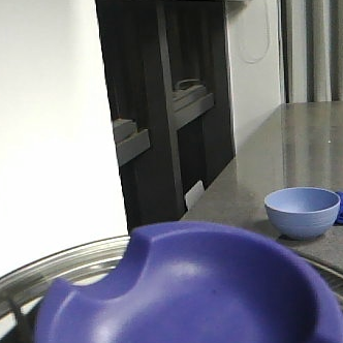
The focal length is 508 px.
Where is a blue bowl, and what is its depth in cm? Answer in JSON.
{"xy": [302, 212], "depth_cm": 103.0}
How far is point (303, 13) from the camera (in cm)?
243.4
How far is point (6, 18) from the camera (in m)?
0.580
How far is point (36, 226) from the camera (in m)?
0.635
